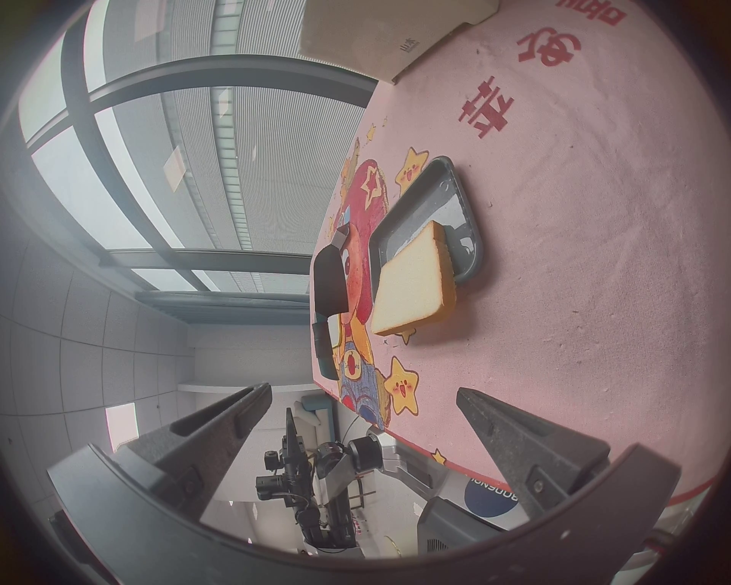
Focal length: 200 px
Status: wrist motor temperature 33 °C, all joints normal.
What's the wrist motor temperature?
The wrist motor temperature is 33 °C.
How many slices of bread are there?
Just one
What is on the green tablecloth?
The tablecloth is pink, not green
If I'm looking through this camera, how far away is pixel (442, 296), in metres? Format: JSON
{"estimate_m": 0.115}
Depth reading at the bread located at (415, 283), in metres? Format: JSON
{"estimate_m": 0.146}
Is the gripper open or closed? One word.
Open
